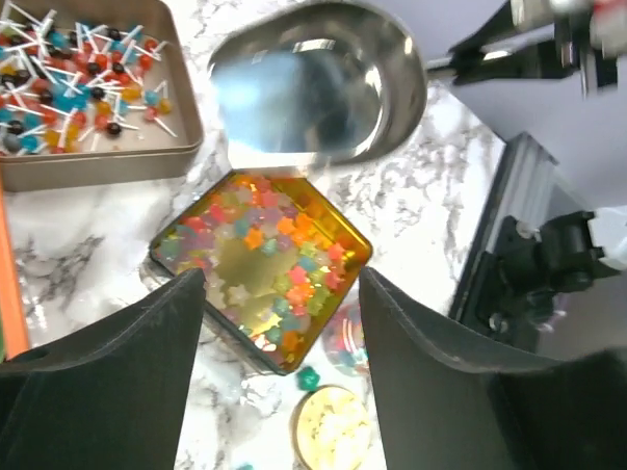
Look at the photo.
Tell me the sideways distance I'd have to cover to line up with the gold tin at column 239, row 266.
Probably 0.052 m left.
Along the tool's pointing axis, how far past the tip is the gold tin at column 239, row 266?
It's 0.154 m.
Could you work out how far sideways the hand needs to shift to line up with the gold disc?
For the gold disc: 0.039 m right.
